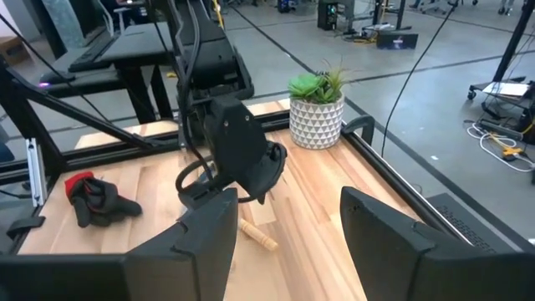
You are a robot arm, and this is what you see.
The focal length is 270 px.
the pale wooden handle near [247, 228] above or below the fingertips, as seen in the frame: Below.
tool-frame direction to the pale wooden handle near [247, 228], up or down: Down.
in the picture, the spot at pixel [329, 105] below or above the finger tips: Above.
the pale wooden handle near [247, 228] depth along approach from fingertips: 31 centimeters.
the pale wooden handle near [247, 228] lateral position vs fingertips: 4 centimeters left.
